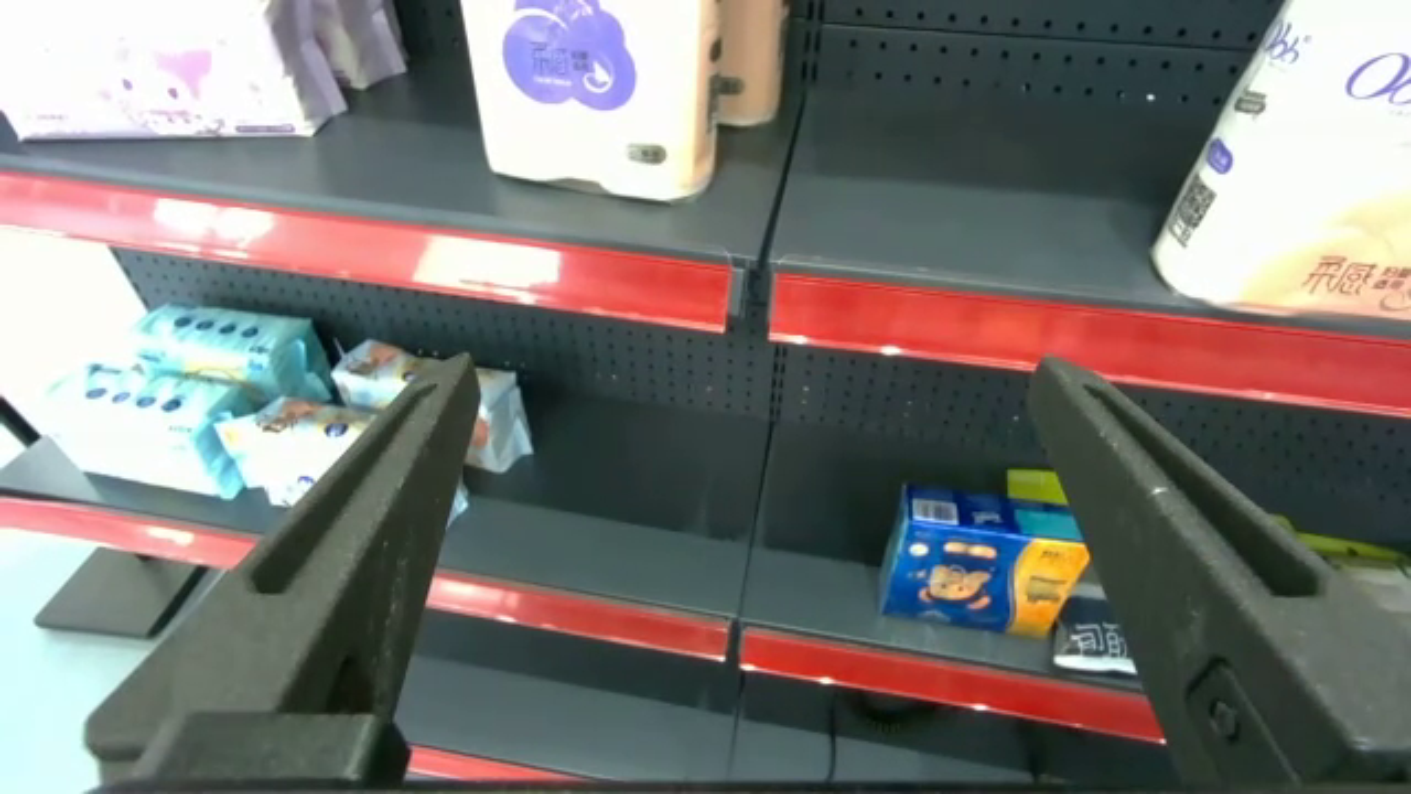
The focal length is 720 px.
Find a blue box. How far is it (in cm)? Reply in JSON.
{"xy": [982, 563], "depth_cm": 61.8}
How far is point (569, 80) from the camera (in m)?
0.422
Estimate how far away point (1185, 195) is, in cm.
39.0
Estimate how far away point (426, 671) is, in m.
0.989
